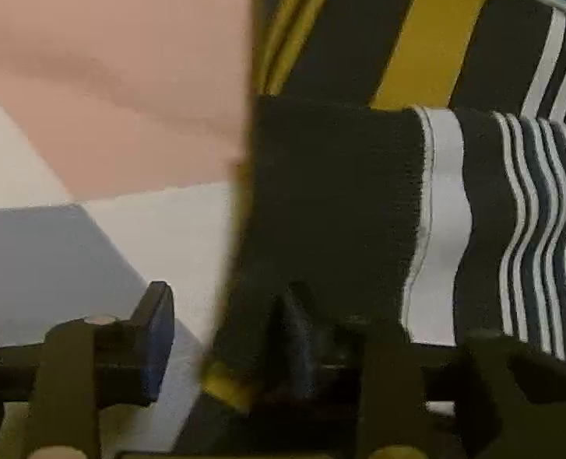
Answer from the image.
Measure how far the spot at pixel (307, 187) and the dark striped sweater located at (511, 141) are from each other. [mm] Number only.
80

please estimate depth for the dark striped sweater located at (511, 141)
[mm] Number only.
199

In three-dimensional space, how far apart are the spot at pixel (6, 140) and the spot at pixel (396, 409)? [mm] Number only.
164

